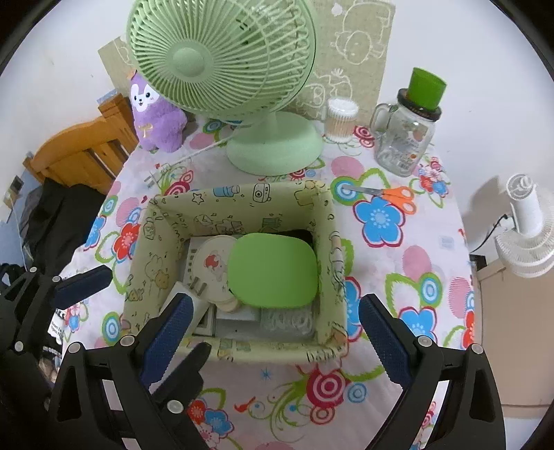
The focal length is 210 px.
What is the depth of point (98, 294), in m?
0.26
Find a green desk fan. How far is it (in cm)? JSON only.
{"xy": [274, 145], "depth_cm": 33.4}
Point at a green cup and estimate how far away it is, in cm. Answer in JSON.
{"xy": [426, 89], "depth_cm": 17.3}
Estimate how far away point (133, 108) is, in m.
0.31
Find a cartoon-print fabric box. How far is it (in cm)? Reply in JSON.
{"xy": [242, 197], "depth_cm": 20.6}
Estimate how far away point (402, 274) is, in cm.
24.8
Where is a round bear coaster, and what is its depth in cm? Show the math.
Position in the image: (214, 266)
Edge pixels: (213, 303), (214, 236)
Size in the image = sqrt((214 - 213)^2 + (303 - 236)^2) = 67 px
Physical size: about 7.2 cm
Distance = focal length * physical size / size in the image = 210 * 7.2 / 67 = 22.6 cm
